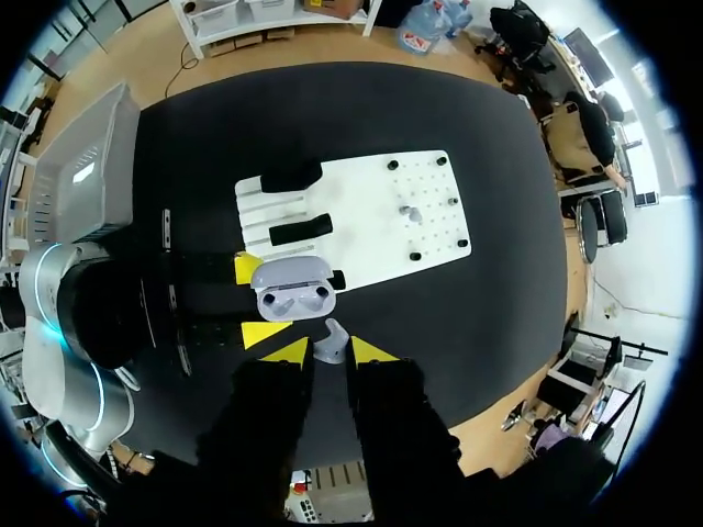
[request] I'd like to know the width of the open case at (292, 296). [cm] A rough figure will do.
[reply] around 5 centimetres
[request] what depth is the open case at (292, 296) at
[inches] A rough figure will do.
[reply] around 5 inches
